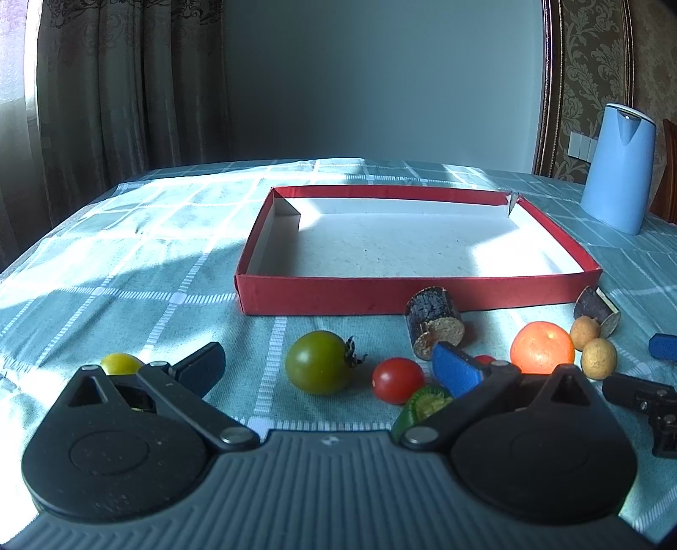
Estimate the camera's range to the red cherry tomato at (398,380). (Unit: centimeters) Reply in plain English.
The red cherry tomato at (398,380) sits 15.1 centimeters from the camera.
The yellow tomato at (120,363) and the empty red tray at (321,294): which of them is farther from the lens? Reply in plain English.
Of the pair the yellow tomato at (120,363) and the empty red tray at (321,294), the one farther out is the empty red tray.
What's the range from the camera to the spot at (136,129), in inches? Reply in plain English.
The estimated depth of the spot at (136,129) from the camera is 29.6 inches.
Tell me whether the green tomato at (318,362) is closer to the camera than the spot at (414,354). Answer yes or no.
yes
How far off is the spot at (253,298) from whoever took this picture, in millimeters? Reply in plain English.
The spot at (253,298) appears at a camera distance of 210 millimeters.
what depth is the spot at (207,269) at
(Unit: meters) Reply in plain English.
Measured from the camera, the spot at (207,269) is 0.270 meters away.
